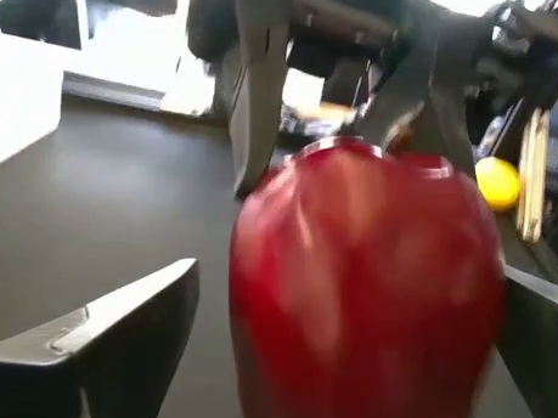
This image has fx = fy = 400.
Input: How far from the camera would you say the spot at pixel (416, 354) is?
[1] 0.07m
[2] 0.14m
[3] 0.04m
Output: 1
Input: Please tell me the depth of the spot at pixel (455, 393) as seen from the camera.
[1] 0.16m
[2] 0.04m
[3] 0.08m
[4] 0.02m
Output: 3
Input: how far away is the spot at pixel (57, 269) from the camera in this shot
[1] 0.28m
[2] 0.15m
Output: 1
